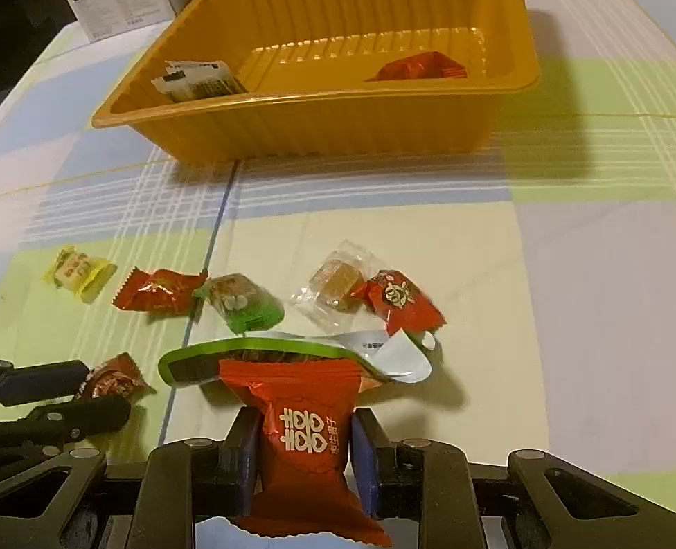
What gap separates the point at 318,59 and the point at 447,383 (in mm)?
301

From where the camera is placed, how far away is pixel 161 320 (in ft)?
0.90

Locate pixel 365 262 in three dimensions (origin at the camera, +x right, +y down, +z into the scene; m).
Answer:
(0.014, -0.006, 0.261)

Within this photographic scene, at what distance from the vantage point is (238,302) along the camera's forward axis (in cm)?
24.8

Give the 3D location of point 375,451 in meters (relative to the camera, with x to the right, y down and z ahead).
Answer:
(0.008, 0.037, 0.103)

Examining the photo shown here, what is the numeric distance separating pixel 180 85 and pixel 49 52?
0.52 meters

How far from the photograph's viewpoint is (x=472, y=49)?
0.37 metres

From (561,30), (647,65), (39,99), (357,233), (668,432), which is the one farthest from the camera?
(39,99)

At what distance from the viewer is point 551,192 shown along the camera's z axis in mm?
266

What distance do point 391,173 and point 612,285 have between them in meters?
0.14

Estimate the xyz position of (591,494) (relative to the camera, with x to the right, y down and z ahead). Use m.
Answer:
(0.043, 0.036, 0.073)

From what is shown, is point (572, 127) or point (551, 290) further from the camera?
point (572, 127)

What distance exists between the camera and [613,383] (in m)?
0.20

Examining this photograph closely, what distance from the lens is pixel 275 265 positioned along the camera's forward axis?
10.94 inches

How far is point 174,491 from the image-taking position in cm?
7.4

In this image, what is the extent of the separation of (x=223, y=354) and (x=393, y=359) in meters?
0.07

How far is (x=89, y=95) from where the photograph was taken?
0.48 m

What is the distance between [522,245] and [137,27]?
0.55 metres

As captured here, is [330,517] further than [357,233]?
No

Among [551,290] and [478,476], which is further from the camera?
[551,290]

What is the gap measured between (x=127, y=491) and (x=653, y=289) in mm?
235

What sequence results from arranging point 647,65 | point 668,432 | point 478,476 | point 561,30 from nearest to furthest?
point 478,476, point 668,432, point 647,65, point 561,30

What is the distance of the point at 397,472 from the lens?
9.4 cm
